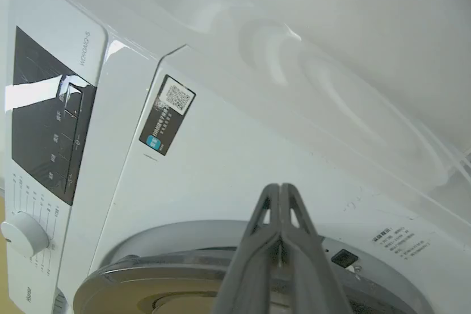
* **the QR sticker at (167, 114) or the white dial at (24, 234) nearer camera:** The QR sticker.
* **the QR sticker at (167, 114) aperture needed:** 2.6 centimetres.
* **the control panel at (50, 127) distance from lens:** 24.9 centimetres.
